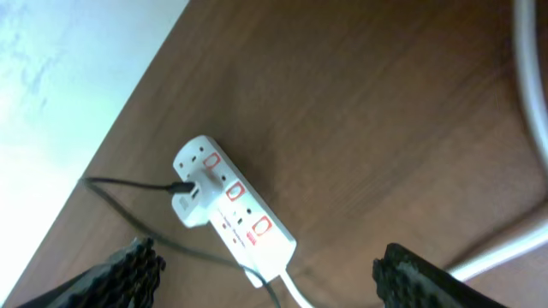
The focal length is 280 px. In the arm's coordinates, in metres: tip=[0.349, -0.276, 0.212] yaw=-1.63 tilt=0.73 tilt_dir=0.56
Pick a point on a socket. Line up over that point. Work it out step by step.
Socket: at (231, 210)
Where the gripper would land: (371, 214)
Offset right in the image ~ -0.161 m
Offset up in the image ~ 0.001 m
Image right, in the arm's axes = (cos(yaw), sin(yaw)) = (cos(-1.63), sin(-1.63)) = (-0.059, -0.998)
Image up, in the arm's axes = (-sin(yaw), cos(yaw)) = (0.998, -0.059)
Move = offset right * image right + offset up * image up = -0.161 * (-0.059, -0.998) + 0.001 * (0.998, -0.059) = (0.010, 0.161) m
Target = tip + move = (0.349, -0.276) + (0.010, 0.161) = (0.359, -0.115) m
Distance to move = sqrt(0.010**2 + 0.161**2) = 0.161 m
Lined up to begin with (within 0.02 m)? 0.161 >= 0.02, so no
